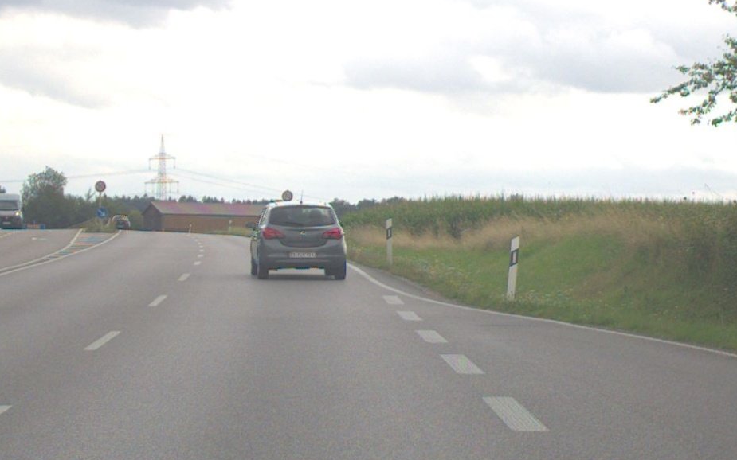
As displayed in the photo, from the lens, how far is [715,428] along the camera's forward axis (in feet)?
61.9

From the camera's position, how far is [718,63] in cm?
4405

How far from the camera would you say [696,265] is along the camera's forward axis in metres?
44.9

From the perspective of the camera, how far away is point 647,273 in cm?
4658
